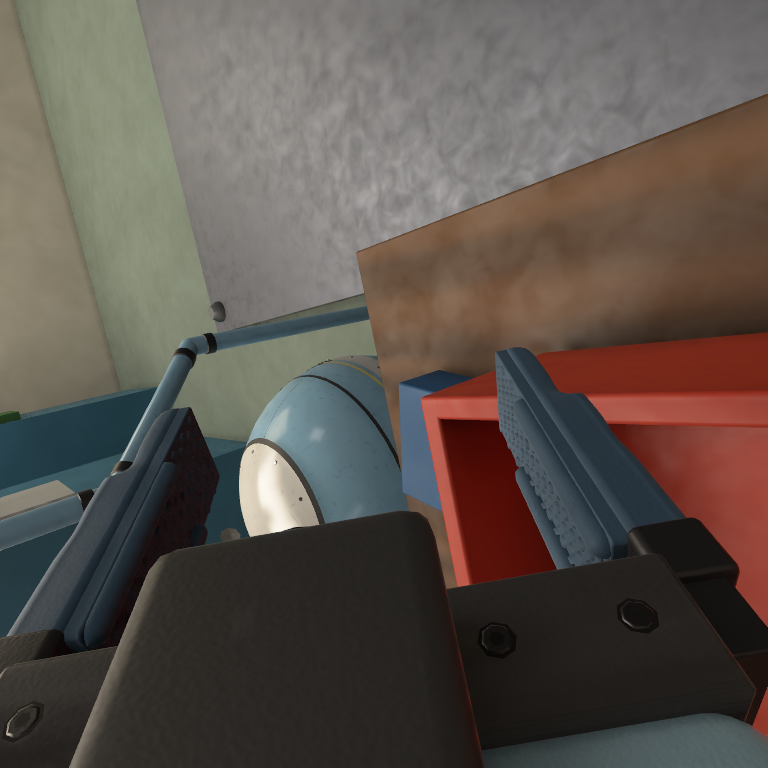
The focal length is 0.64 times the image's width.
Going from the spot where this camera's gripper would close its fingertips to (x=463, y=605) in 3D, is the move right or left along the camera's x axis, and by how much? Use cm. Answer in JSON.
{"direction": "right", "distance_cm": 2.1}

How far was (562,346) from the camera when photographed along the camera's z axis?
0.31 metres

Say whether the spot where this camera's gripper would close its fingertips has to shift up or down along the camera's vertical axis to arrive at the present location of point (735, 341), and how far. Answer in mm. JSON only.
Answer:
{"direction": "up", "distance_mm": 28}

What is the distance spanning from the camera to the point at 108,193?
3.50 m

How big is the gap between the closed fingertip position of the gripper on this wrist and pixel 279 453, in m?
0.77

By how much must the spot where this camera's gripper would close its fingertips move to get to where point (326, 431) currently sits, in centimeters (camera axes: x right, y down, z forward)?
(-8.9, 7.2, 71.7)

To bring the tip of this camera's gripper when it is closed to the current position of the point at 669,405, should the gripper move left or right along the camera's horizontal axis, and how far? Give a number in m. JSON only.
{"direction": "right", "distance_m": 0.099}

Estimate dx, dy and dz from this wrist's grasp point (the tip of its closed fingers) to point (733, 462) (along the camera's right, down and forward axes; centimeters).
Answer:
(16.5, 2.5, 6.6)

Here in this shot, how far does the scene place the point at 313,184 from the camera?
1704 millimetres

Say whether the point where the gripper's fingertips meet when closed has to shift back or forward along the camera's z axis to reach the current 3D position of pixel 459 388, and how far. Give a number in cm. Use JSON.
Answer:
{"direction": "forward", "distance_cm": 8.4}

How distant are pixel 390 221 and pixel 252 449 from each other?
0.84 m

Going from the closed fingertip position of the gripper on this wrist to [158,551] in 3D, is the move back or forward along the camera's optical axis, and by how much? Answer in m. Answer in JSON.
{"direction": "back", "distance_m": 0.041}

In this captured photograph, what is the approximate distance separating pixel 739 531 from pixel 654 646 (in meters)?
0.22

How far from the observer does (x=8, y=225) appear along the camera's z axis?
13.285 feet

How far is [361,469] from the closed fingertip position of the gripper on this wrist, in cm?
69.9

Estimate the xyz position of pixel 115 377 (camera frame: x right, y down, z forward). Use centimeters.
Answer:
(-240.2, -5.8, 451.4)

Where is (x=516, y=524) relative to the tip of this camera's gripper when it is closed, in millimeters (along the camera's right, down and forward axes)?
(81, 65, 111)

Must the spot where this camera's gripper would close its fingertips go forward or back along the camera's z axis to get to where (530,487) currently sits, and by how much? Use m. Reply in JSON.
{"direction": "back", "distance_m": 0.027}

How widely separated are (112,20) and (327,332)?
2.34 metres

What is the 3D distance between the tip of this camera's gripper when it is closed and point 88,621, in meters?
0.09
